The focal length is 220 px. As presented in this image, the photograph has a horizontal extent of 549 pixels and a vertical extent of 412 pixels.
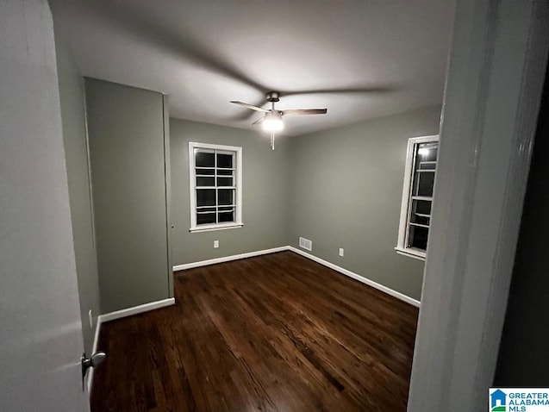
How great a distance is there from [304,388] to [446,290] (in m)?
1.65

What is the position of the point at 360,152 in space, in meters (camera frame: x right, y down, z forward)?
(1.30, -0.81, 3.27)

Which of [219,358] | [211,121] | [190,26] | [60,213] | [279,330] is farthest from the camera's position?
[211,121]

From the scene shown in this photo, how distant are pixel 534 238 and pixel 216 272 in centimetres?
359

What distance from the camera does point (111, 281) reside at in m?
2.27

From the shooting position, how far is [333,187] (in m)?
3.75

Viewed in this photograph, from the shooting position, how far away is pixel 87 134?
2.00m

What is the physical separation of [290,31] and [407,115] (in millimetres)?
2098

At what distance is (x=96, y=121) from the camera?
2051mm

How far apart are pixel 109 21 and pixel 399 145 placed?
305 centimetres

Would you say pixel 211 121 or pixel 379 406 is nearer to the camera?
pixel 379 406

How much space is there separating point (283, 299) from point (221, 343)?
38.9 inches

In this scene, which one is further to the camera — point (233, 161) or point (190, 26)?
point (233, 161)

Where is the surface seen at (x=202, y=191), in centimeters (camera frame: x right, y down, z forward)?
(-125, -25, 379)

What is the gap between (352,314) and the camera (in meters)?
2.53

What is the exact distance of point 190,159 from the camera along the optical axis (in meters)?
3.48

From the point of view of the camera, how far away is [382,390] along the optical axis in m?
1.60

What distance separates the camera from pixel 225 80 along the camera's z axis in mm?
1990

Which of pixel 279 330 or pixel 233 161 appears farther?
pixel 233 161

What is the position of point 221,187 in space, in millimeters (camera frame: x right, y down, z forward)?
(-944, -332, 3901)

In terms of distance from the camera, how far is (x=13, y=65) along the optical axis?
39cm

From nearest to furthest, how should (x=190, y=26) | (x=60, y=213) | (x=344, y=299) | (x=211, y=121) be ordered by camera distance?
(x=60, y=213), (x=190, y=26), (x=344, y=299), (x=211, y=121)

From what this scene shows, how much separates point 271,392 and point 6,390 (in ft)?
5.52
